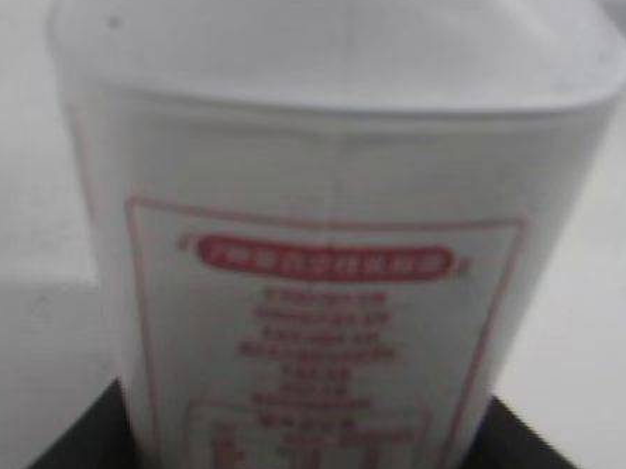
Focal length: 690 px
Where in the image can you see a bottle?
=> (336, 251)
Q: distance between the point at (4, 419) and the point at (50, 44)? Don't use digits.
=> Eleven centimetres.
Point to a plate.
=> No plate in this image.
